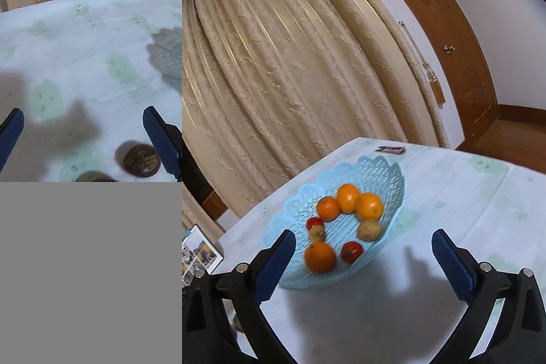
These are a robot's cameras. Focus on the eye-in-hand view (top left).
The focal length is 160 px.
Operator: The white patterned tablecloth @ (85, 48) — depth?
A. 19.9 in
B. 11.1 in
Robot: B.
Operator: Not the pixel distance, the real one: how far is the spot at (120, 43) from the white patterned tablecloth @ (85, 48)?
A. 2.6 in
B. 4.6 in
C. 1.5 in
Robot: A.
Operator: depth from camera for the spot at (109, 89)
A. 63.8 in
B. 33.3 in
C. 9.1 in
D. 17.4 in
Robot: C.
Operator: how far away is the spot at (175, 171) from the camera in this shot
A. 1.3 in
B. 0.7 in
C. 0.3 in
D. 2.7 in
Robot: D.
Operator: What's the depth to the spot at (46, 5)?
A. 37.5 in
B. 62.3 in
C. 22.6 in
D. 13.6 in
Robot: D.
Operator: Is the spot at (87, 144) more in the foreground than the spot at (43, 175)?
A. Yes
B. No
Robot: B.
